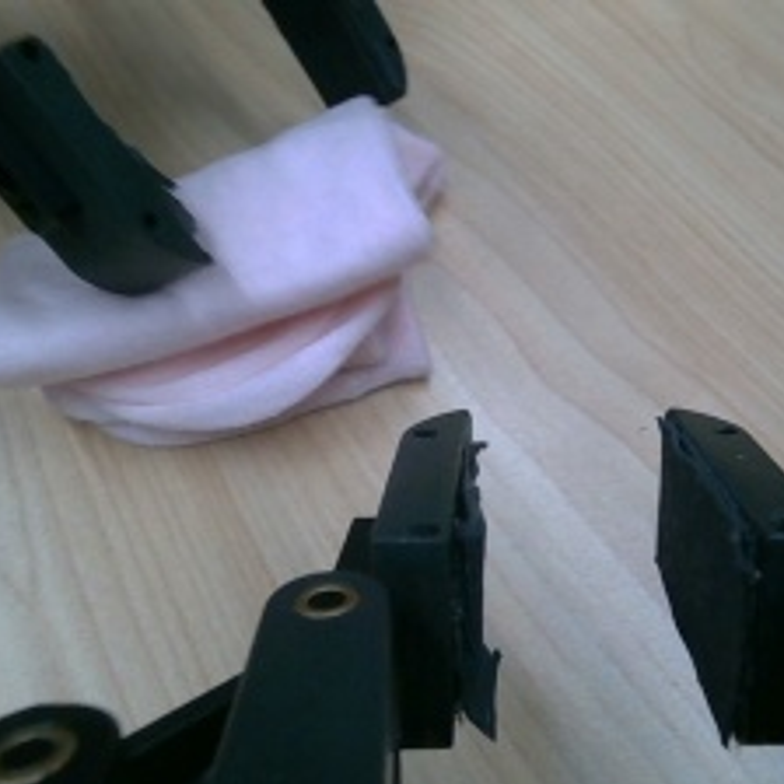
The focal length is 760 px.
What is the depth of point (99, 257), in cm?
12.9
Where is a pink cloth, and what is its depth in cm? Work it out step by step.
Location: (274, 334)
Edges: (29, 384), (425, 222)
Size in the image = √((425 - 29)² + (384 - 222)²) = 428 px
True size ≈ 7.9 cm
Distance = focal length · true size / size in the image = 760 · 7.9 / 428 = 14.0 cm
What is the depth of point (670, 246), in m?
0.198
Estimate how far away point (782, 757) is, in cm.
13.4
